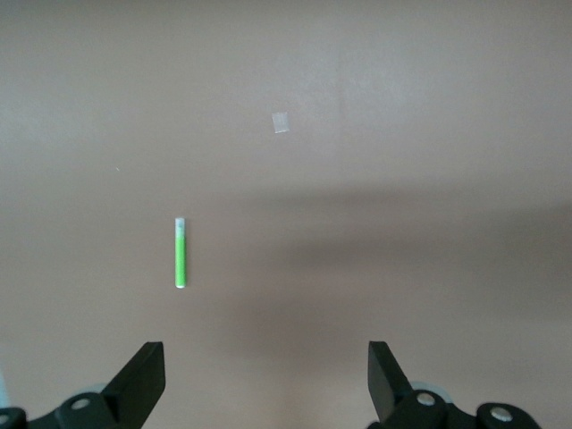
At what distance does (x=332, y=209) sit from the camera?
0.569m

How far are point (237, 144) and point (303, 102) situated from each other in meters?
0.125

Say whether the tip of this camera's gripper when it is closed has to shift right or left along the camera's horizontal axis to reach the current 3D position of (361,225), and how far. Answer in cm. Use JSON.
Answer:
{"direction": "right", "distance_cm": 12.9}

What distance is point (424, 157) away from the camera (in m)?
0.526

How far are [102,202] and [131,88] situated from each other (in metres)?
0.211

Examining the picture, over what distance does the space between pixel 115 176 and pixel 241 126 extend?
0.811 ft

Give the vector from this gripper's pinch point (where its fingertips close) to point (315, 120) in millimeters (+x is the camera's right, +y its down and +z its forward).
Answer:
(51, -214, 370)

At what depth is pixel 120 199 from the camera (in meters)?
0.618

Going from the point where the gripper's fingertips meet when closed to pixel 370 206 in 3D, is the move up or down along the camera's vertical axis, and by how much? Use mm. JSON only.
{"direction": "up", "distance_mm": 81}

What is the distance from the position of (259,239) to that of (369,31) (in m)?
0.363

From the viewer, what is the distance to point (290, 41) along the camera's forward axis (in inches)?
20.07

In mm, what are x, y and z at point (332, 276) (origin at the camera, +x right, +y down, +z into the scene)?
(75, 100, 598)

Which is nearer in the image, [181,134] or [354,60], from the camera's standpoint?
[354,60]

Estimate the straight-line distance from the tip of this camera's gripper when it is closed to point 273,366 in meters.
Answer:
0.544

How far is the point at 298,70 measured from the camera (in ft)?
1.702

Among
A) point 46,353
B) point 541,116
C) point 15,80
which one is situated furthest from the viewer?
point 46,353

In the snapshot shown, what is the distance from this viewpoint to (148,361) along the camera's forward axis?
0.134m

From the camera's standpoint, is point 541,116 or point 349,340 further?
point 349,340

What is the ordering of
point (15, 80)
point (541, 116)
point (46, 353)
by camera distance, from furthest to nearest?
point (46, 353) > point (15, 80) > point (541, 116)

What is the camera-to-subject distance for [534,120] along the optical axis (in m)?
0.492

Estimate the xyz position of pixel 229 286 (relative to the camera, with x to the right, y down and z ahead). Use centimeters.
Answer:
(-10.8, 12.4, 63.0)

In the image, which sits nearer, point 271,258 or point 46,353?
point 271,258

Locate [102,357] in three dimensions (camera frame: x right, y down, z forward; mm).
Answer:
(-387, 288, 713)

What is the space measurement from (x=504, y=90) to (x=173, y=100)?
49.8 centimetres

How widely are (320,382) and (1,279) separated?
0.677 m

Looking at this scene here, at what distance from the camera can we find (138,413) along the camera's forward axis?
5.01 inches

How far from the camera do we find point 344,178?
553mm
